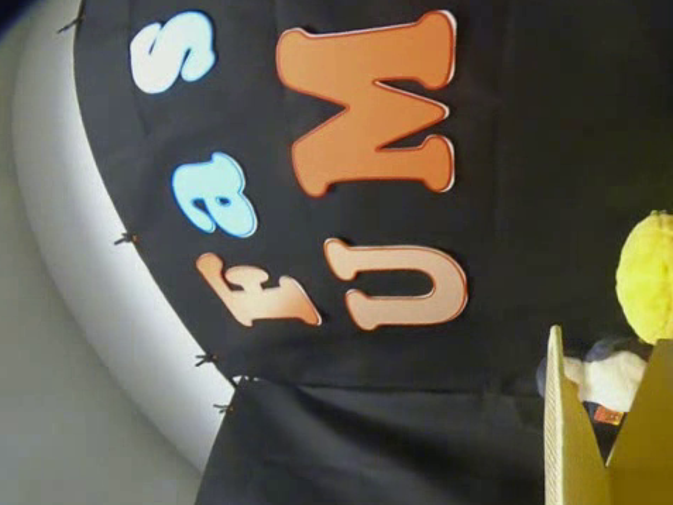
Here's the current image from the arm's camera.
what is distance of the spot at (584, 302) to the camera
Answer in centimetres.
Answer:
Around 76.2 centimetres
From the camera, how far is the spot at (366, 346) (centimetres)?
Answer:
Around 110.4 centimetres
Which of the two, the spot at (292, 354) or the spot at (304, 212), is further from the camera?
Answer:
The spot at (292, 354)
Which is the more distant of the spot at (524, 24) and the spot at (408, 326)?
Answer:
The spot at (408, 326)
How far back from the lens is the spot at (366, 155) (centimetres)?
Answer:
Around 76.5 centimetres
